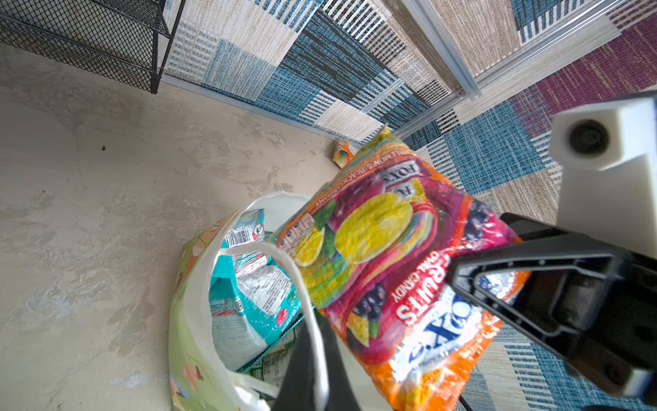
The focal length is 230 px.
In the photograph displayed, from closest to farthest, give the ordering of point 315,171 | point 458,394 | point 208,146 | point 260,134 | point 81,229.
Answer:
point 458,394 → point 81,229 → point 208,146 → point 260,134 → point 315,171

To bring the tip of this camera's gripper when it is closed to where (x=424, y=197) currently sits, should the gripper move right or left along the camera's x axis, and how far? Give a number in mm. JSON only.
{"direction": "right", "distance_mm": 69}

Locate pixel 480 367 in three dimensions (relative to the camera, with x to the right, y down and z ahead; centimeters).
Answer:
(50.1, 47.8, 69.5)

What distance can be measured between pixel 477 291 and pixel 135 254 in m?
0.397

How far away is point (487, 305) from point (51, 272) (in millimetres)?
429

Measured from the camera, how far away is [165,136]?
0.408m

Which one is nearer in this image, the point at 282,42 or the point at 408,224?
the point at 408,224

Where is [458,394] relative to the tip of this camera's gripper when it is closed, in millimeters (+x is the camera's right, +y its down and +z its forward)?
(80, 51, 34)

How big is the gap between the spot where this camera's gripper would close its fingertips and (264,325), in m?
0.168

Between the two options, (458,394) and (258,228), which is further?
(258,228)

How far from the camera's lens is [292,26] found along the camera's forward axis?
457 millimetres

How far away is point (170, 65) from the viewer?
0.459 m

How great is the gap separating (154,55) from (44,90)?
149mm

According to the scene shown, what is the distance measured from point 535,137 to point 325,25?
24.78 inches

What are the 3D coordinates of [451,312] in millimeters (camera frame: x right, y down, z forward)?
(75, 59, 128)

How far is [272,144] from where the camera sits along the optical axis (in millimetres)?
575

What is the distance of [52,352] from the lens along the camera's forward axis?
0.811 feet

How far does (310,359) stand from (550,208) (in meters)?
0.816

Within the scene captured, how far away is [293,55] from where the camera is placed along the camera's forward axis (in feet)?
1.688

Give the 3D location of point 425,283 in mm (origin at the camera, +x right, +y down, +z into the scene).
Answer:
(61, 43, 127)

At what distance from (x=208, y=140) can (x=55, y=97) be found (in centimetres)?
20.7

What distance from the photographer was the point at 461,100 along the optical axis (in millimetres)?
763

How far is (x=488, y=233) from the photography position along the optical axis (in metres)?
0.134

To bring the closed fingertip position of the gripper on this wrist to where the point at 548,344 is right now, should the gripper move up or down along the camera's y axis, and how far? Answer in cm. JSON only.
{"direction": "down", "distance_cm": 2.7}

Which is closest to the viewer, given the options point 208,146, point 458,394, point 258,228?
point 458,394

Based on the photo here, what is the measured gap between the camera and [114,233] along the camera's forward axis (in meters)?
0.315

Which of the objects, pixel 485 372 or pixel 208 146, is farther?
pixel 485 372
